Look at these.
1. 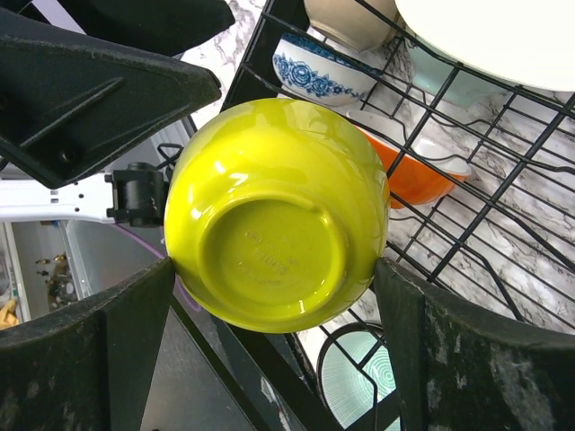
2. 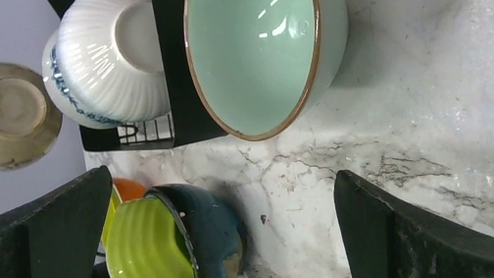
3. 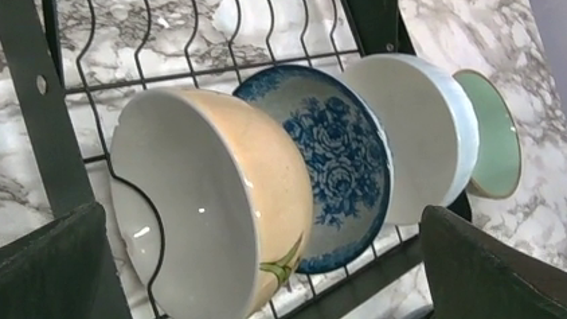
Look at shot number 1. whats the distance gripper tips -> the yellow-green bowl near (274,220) 0.024 m
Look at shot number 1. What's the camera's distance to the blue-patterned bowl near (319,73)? 0.321 m
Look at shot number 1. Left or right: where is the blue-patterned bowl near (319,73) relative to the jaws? Right
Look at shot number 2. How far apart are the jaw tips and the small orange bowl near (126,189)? 0.381 m
